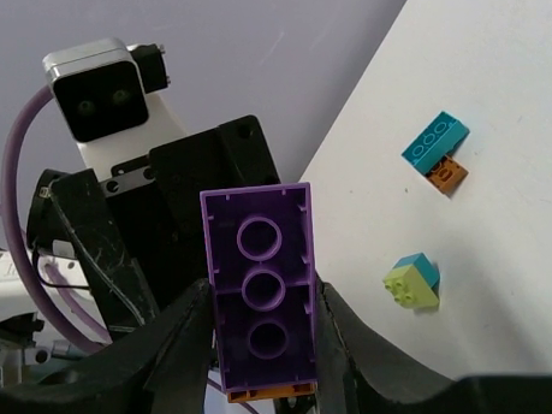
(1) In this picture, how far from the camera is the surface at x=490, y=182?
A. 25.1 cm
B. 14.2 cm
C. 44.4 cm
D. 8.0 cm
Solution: C. 44.4 cm
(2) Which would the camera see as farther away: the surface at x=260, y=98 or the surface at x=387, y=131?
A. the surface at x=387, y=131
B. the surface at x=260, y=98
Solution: B. the surface at x=260, y=98
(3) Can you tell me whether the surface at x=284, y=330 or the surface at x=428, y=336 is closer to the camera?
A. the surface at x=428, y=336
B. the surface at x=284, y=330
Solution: B. the surface at x=284, y=330
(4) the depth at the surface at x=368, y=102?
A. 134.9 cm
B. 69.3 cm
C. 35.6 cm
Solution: B. 69.3 cm
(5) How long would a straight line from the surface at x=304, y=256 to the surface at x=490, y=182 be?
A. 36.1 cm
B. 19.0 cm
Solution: A. 36.1 cm
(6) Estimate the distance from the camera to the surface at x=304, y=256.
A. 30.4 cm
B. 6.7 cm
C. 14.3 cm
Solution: C. 14.3 cm
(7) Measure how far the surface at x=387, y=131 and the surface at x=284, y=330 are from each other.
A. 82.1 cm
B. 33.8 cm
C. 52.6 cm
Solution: C. 52.6 cm
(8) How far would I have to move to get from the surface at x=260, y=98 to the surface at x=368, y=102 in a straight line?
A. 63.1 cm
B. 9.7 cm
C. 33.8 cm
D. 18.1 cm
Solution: D. 18.1 cm
